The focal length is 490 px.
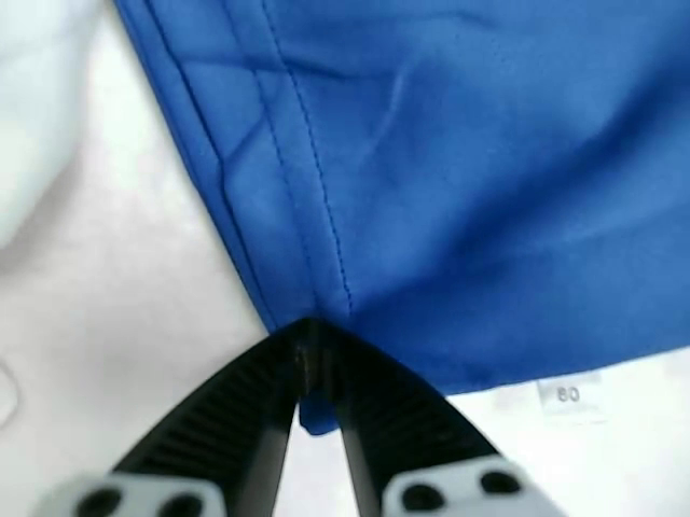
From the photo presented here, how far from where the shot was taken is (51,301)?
136 millimetres

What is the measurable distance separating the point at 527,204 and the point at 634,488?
3.50 inches

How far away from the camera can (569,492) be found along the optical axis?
143 mm

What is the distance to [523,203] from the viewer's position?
0.128 m

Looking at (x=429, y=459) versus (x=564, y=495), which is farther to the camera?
(x=564, y=495)

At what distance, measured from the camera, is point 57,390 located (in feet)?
0.477

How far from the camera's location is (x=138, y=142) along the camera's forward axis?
0.408 ft

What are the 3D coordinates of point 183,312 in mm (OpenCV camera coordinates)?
(-45, 15, 136)

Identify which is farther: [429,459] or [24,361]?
[24,361]

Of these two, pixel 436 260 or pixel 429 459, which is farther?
pixel 436 260

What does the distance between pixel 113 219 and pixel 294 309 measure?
2.10 inches

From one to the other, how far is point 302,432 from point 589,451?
0.082 meters

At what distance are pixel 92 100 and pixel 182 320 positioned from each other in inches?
2.42

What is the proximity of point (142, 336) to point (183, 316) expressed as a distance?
0.045 feet

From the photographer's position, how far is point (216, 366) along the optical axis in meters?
0.140

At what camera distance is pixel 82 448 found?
0.151 meters

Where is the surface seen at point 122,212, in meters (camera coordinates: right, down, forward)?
(-0.058, -0.012, 0.129)

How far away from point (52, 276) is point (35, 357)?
2.7 centimetres

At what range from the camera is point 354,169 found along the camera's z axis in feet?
0.419

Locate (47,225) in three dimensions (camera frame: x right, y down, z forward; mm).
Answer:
(-80, -9, 132)

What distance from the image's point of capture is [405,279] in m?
0.133
